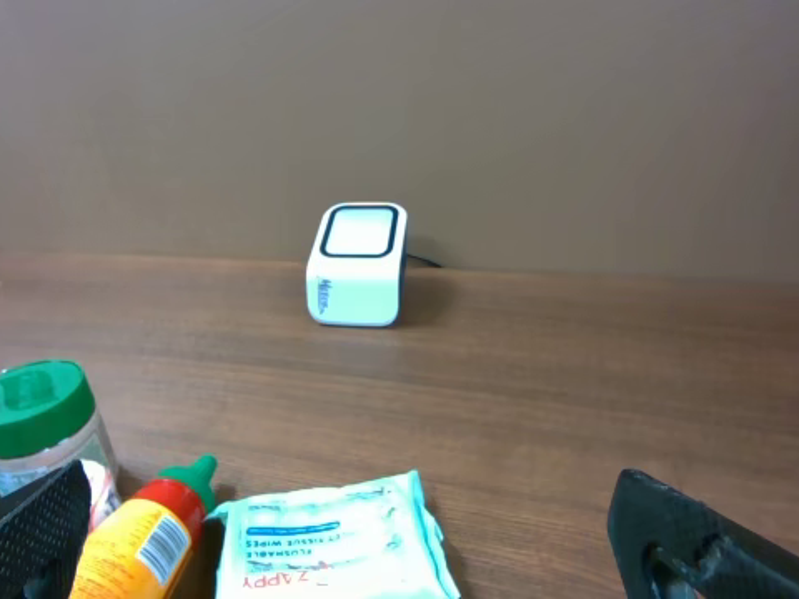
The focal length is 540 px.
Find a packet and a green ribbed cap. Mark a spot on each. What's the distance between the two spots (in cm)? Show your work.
Packet: pixel (342, 541), depth ≈ 27.4 cm
Green ribbed cap: pixel (30, 408), depth ≈ 29.9 cm
Difference in the image plane ≈ 18.5 cm
Depth difference = 29.9 − 27.4 = 2.5 cm
Distance = √(difference in the image plane² + depth difference²) = √(18.5² + 2.5²) = 18.7 cm
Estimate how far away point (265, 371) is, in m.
0.47
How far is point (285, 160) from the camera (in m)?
0.63
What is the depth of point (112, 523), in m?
0.27
